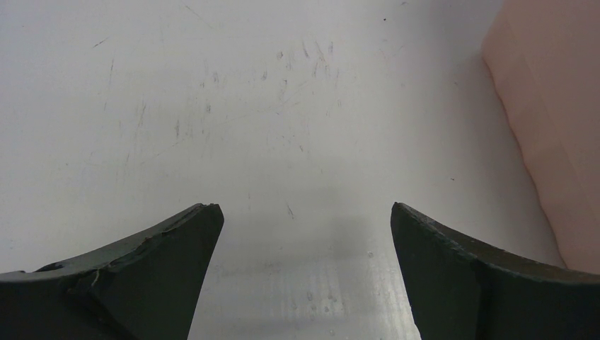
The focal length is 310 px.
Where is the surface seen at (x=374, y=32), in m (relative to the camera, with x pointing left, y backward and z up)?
(-0.060, -0.261, 0.120)

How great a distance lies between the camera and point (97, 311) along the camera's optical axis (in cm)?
6.6

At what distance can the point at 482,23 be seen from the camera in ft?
0.875

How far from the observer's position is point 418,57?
0.253 metres

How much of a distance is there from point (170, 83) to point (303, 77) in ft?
0.346

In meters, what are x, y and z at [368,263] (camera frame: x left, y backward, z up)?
(-0.042, -0.199, -0.059)

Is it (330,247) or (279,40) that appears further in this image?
(279,40)

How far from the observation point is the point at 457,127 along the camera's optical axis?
231mm

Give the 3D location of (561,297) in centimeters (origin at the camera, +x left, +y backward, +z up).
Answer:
(-4.3, -5.1, -2.1)

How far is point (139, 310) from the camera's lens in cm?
8.2

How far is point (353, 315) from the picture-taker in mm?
190

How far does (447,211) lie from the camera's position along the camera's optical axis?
21.0 cm

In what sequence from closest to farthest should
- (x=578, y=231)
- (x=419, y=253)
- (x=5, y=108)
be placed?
(x=419, y=253) → (x=578, y=231) → (x=5, y=108)

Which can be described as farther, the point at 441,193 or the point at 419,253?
the point at 441,193

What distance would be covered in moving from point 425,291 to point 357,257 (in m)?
0.095

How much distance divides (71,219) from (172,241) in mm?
154

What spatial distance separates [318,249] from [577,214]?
0.158 m

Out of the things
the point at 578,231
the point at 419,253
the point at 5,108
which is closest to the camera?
the point at 419,253

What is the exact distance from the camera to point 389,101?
9.39 inches

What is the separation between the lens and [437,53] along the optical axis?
10.03 inches

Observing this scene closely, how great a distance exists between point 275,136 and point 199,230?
0.114 metres

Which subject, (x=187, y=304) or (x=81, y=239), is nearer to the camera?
(x=187, y=304)

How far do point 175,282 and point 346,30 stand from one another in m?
0.237
